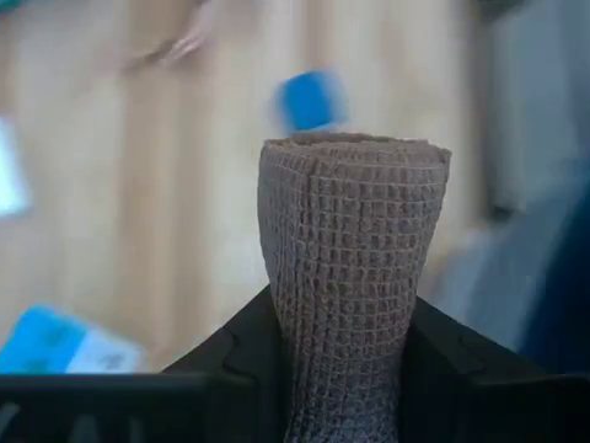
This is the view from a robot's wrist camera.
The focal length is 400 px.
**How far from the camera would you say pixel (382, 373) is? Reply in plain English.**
Roughly 8cm from the viewpoint.

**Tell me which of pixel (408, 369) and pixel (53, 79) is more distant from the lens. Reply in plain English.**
Pixel (53, 79) is further away.

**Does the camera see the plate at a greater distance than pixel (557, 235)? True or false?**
I don't see any plate in this image.

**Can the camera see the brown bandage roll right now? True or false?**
true

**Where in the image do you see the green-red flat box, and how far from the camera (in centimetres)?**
The camera can't see the green-red flat box from here.

